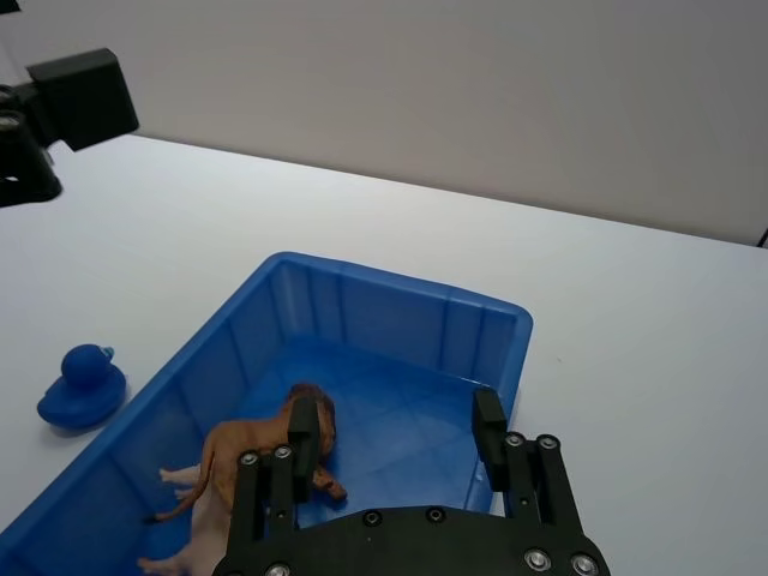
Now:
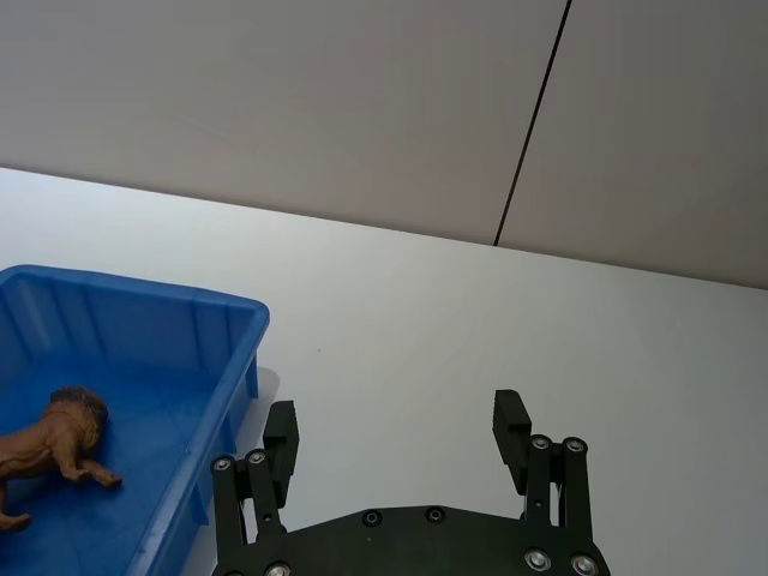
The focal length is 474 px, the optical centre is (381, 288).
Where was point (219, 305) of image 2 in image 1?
[475, 306]
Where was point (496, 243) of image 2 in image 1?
[761, 243]
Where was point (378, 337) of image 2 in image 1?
[628, 352]
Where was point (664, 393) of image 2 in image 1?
out of view
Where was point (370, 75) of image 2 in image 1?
[628, 43]
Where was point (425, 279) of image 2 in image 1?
[675, 285]
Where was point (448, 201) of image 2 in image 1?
[705, 191]
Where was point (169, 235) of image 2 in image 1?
[388, 223]
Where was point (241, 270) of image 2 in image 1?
[464, 263]
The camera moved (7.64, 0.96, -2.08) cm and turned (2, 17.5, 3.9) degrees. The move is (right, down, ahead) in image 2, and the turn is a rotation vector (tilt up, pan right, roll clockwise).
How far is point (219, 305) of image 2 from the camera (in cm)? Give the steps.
Same point in image 1: (475, 306)
Lens distortion: small
With the camera's turn undone = (475, 306) rotated by (-2, -17.5, -3.9) degrees = (331, 321)
Shift in x = 331 - 219 = 112 px
Pixels from centre = 331 - 381 = -50 px
Depth = (focal length · move right - pixels from centre · move ahead) / shift = (474 · 7.64 - (-50) · (-2.08)) / 112 = (3621.36 - 104) / 112 = 3517.36 / 112 = 31.4 cm
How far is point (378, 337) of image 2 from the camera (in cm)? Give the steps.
Same point in image 1: (628, 352)
Lens distortion: small
With the camera's turn undone = (628, 352) rotated by (-2, -17.5, -3.9) degrees = (469, 351)
Shift in x = 469 - 378 = 91 px
Pixels from centre = 469 - 381 = 88 px
Depth = (focal length · move right - pixels from centre · move ahead) / shift = (474 · 7.64 - 88 · (-2.08)) / 91 = (3621.36 - (-183.04)) / 91 = 3804.4 / 91 = 41.8 cm
